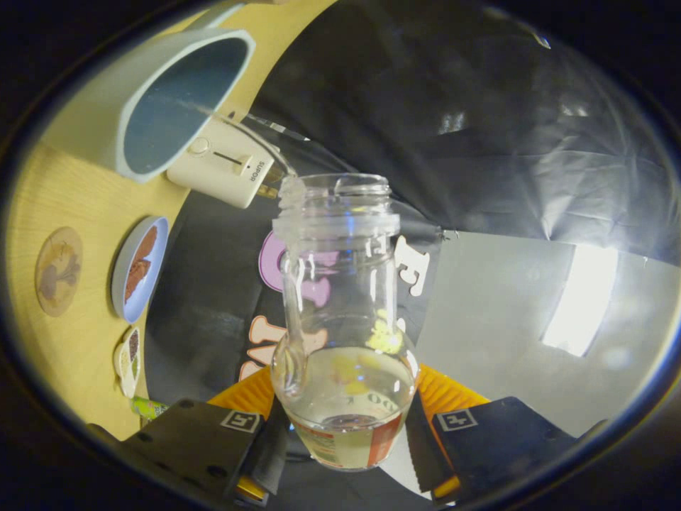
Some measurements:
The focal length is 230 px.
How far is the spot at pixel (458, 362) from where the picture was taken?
131.8cm
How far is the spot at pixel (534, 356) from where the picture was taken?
106.7cm
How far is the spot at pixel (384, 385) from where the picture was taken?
7.5cm
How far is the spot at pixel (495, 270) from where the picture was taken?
135.7cm
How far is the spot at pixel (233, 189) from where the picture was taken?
30.8cm
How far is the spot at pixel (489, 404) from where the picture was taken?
6.0cm
